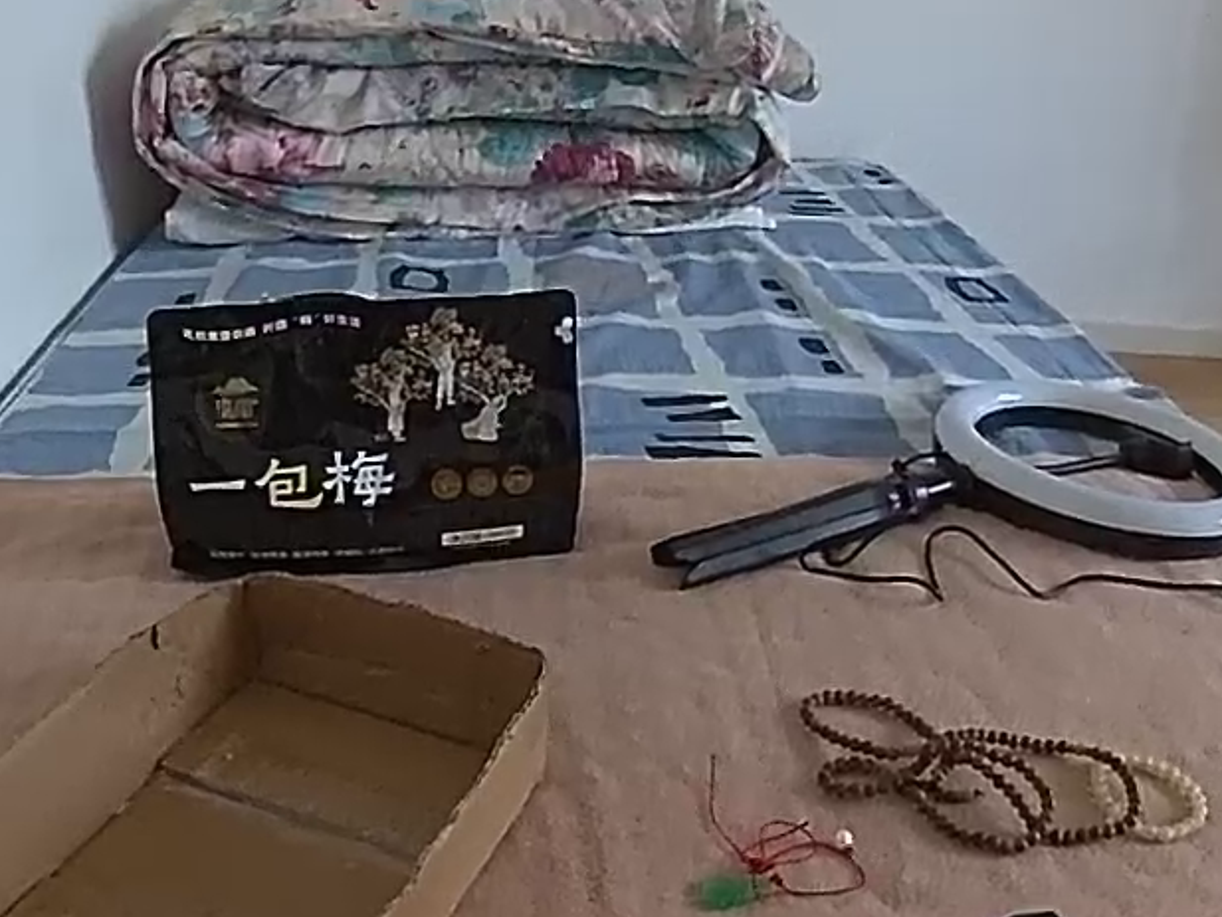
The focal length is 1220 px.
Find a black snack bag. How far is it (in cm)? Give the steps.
Pixel: (367, 458)
Endpoints: (152, 444), (581, 421)
Size in the image = √((581 - 152)² + (444 - 421)²) = 430 px
Actual size ≈ 23.5 cm
Distance from the camera = focal length · actual size / size in the image = 1220 · 23.5 / 430 = 66.7 cm
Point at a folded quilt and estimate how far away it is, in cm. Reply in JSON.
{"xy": [466, 82], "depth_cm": 123.1}
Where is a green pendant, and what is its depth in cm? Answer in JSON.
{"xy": [763, 864], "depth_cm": 48.0}
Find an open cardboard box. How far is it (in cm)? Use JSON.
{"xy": [248, 884], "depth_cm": 47.3}
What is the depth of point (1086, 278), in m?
1.778
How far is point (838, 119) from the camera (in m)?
1.676
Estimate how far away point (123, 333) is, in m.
1.084
